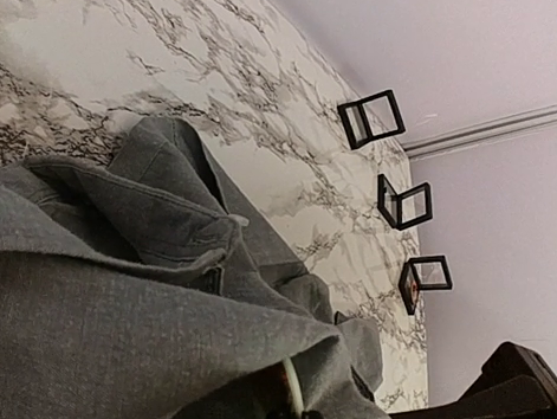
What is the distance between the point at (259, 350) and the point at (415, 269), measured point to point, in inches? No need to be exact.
25 inches
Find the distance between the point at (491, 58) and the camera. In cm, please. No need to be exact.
59 centimeters
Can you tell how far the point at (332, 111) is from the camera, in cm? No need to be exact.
55 centimeters
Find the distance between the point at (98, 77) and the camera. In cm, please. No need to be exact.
24 centimeters
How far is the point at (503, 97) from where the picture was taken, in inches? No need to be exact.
27 inches
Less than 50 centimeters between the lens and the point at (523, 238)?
No
